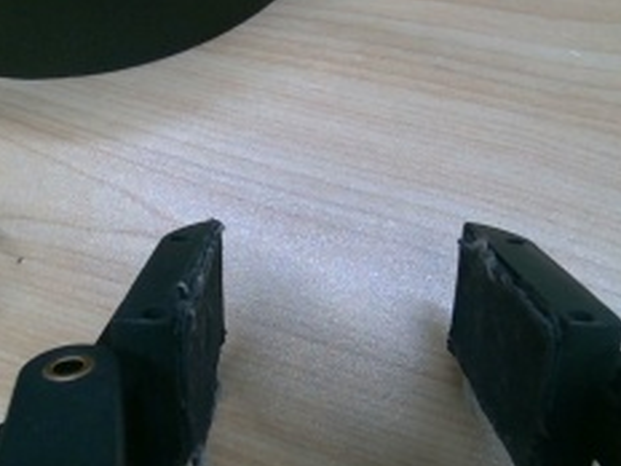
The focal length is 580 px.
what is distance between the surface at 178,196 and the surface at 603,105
0.100 meters
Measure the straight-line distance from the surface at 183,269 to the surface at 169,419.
0.020 meters
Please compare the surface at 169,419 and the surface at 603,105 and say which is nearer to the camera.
the surface at 169,419
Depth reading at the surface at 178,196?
0.127 meters
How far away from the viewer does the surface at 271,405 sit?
0.106 meters
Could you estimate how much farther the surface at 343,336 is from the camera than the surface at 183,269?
0.032 meters
